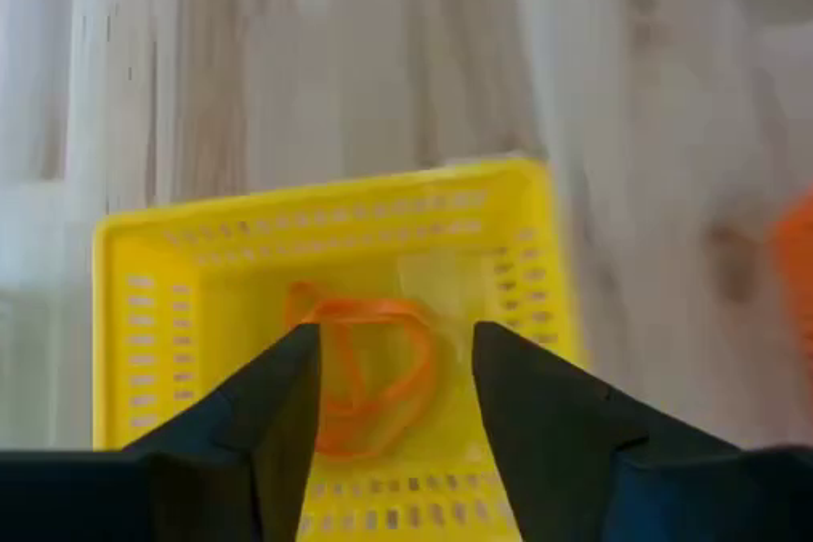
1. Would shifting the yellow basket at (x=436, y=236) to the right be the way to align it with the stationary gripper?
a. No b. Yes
a.
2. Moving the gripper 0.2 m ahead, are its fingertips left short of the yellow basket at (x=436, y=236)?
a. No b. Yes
a.
